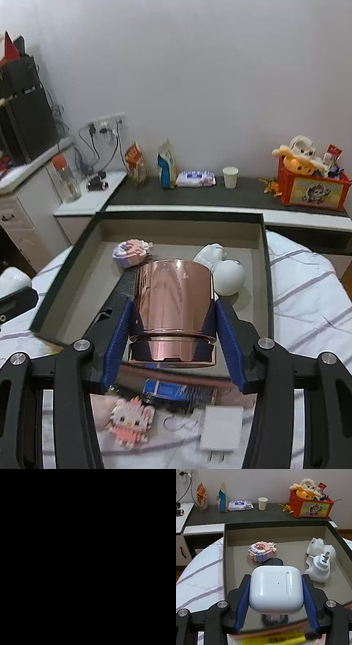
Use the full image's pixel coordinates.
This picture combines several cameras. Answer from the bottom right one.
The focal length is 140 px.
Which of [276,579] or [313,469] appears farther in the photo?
[313,469]

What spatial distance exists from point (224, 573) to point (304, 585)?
0.161 m

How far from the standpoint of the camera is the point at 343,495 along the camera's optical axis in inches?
46.53

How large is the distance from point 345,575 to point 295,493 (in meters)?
0.868

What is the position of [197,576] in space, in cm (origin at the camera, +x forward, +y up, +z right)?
(27.1, -4.4, -14.3)

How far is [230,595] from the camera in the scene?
0.092m

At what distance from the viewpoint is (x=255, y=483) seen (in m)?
0.995

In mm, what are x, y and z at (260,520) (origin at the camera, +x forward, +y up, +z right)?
(960, 262, -26)

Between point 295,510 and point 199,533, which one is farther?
point 295,510

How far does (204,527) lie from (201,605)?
750 mm

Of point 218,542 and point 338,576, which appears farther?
point 218,542

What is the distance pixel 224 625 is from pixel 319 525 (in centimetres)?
36.1

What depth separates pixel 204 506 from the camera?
0.952 metres

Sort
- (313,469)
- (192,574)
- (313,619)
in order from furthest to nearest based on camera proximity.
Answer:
(313,469) > (192,574) > (313,619)

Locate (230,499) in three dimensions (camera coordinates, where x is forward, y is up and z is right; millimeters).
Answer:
(1066, 482, -291)

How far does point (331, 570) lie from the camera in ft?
1.005

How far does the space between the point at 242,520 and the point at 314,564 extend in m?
0.777

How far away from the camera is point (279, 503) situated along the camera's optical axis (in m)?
1.159

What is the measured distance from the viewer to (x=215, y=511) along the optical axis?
3.244 feet

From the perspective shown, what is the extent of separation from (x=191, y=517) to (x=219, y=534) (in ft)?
0.998

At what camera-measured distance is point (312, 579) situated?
27.0 cm

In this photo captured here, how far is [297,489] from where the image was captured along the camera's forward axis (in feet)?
3.092

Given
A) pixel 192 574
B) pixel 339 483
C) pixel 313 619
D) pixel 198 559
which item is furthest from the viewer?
pixel 339 483
